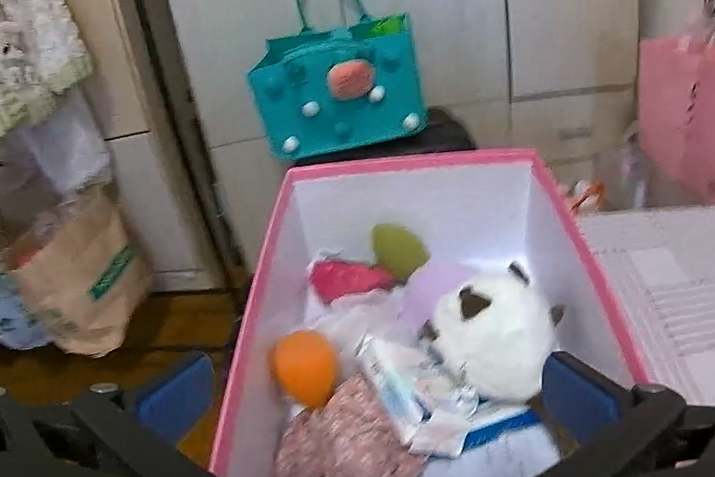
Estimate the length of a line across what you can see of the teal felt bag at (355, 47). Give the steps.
Physical span ≈ 28.5 cm
Edge pixels: (252, 70), (412, 36)
Span in the image = sqrt((412 - 252)^2 + (70 - 36)^2) = 164 px
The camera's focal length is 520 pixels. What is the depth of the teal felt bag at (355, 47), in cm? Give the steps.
Depth = focal length * physical span / span in the image = 520 * 28.5 / 164 = 90.4 cm
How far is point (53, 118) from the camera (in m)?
1.032
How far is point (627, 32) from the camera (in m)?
1.062
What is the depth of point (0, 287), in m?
1.014
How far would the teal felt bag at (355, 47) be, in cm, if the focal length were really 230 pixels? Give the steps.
Depth = focal length * physical span / span in the image = 230 * 28.5 / 164 = 40.0 cm
